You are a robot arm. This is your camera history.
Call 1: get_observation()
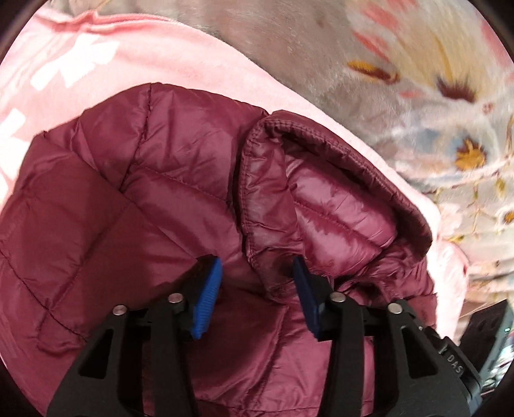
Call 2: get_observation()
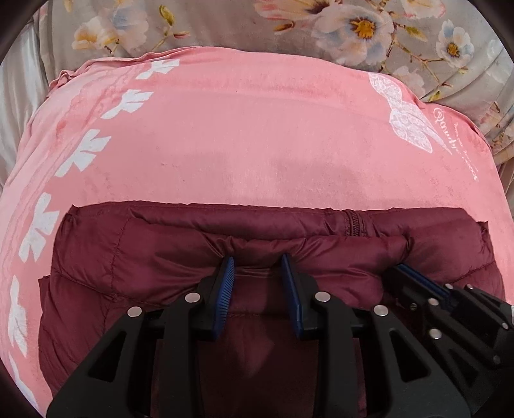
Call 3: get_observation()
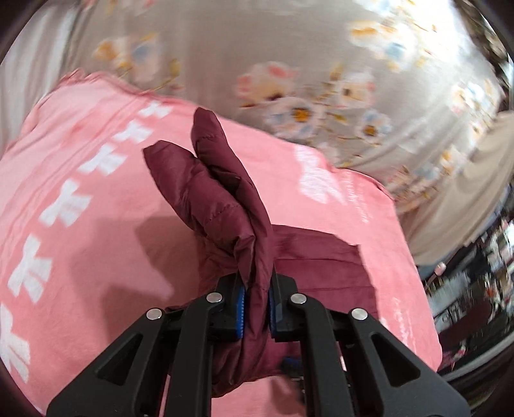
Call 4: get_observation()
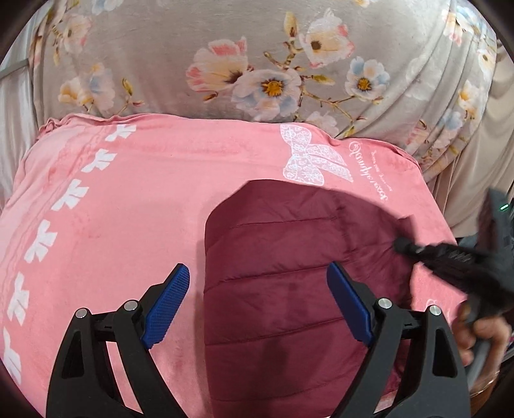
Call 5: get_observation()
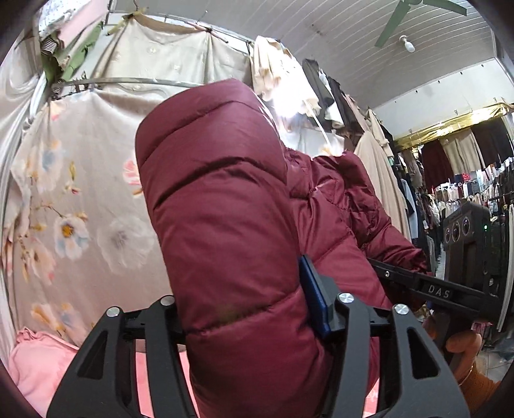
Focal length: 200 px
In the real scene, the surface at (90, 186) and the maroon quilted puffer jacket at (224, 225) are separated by 705 millimetres, point to point.
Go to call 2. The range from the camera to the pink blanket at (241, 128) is 250 millimetres.
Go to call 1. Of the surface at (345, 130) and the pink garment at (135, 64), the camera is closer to the pink garment at (135, 64).
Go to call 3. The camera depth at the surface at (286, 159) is 668 millimetres.
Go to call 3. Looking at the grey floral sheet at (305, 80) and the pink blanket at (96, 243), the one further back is the grey floral sheet.
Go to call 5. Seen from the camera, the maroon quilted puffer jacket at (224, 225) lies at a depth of 73 millimetres.
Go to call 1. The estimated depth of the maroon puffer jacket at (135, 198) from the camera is 103 millimetres.
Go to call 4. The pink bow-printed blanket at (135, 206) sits 342 millimetres from the camera.
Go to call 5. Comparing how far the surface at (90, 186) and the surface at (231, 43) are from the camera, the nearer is the surface at (90, 186).
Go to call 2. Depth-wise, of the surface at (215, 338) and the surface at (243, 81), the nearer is the surface at (215, 338).
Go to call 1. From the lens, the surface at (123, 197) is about 101 millimetres away.
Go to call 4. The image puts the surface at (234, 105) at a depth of 565 millimetres.
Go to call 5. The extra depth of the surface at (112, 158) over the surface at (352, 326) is 485 millimetres.
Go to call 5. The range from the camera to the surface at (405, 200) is 1023 millimetres.
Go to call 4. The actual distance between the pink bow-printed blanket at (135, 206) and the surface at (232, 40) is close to 473 millimetres.
